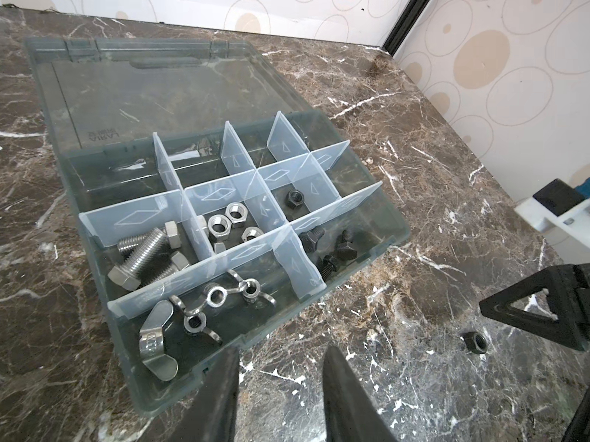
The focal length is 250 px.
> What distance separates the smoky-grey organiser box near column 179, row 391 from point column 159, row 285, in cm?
That's roughly 6.3 cm.
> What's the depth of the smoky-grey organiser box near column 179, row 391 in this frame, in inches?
Depth: 6.0 in.
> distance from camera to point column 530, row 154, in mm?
Depth: 551 mm.
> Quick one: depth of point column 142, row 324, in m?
That's 0.194 m.
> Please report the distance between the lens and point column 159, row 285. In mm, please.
Estimated at 166 mm.
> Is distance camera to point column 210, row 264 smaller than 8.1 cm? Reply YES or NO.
NO
